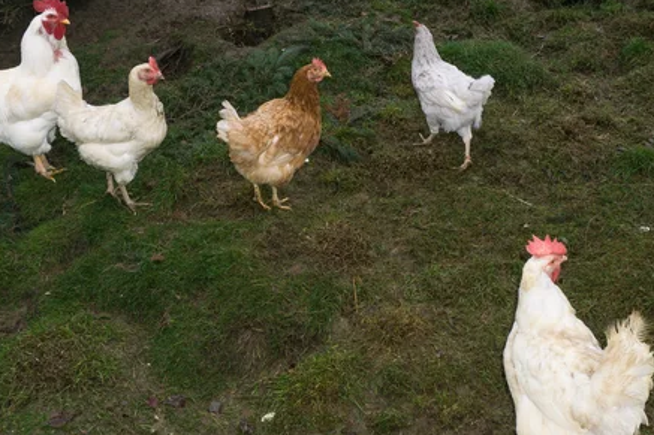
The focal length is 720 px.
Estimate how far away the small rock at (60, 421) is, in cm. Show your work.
Opposite edges: (49, 425), (74, 413)
Actual size ≈ 16.1 cm
Apparent size = √((74 − 49)² + (425 − 413)²) = 28 px
Distance from the camera = focal length × actual size ÷ apparent size = 720 × 16.1 ÷ 28 = 414.0 cm
